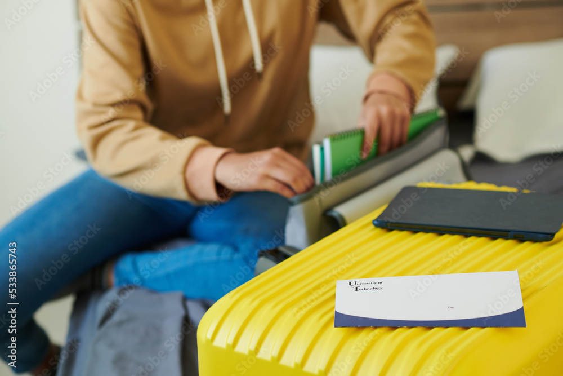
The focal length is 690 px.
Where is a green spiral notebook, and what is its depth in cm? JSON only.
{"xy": [351, 144], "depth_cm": 109.6}
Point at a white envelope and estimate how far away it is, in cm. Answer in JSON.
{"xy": [432, 301], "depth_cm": 81.2}
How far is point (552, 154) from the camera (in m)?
1.614
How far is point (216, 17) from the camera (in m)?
1.367
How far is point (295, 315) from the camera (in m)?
0.816
